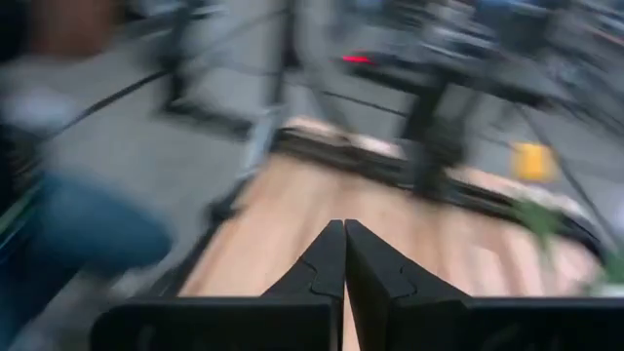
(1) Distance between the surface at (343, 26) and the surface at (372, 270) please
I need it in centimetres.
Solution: 364.4 cm
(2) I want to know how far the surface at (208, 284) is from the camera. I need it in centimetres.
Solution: 44.6 cm
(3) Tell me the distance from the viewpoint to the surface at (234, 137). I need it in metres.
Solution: 0.701 m
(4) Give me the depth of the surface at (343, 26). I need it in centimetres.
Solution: 332.8 cm
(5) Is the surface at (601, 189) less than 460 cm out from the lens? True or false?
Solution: true
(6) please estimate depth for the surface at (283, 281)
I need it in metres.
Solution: 0.064 m
